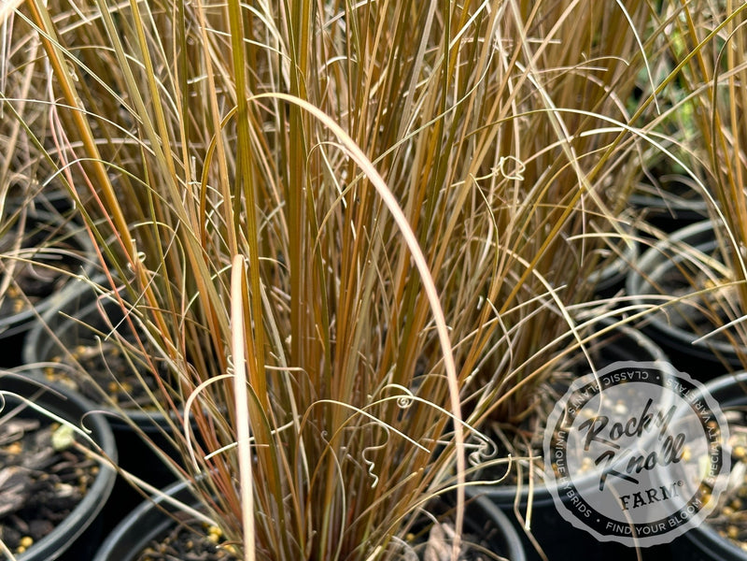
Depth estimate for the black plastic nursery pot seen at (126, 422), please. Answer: Somewhere near 56.8 cm.
